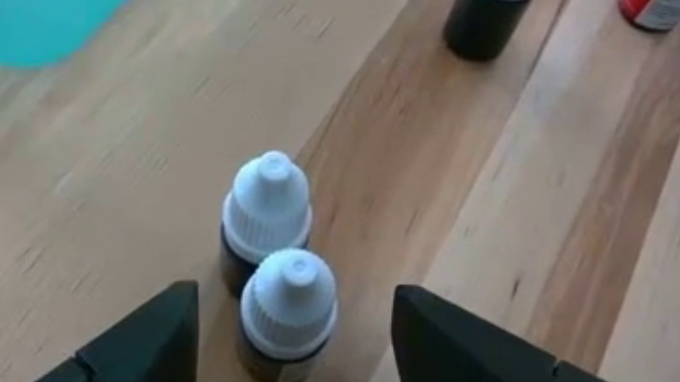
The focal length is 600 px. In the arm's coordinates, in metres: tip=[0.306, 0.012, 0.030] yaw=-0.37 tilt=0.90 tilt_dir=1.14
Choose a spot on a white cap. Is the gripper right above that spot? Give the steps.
White cap: pixel (291, 291)
Going straight down, the gripper lands at: (307, 316)
Error right in the image ≈ -0.004 m
Error up in the image ≈ 0.000 m
Image right, in the arm's axes = (cos(yaw), sin(yaw)) = (cos(-0.37), sin(-0.37)) = (0.932, -0.362)
Image up, in the arm's axes = (-sin(yaw), cos(yaw)) = (0.362, 0.932)
Move = error right × image right + error up × image up = -0.004 × (0.932, -0.362) + 0.000 × (0.362, 0.932) = (-0.004, 0.001) m
New position = tip + move = (0.306, 0.012) + (-0.004, 0.001) = (0.302, 0.013) m
Length of the move = √((-0.004)² + 0.001²) = 0.004 m
Lined up (within 0.02 m)? 0.004 < 0.02, so yes
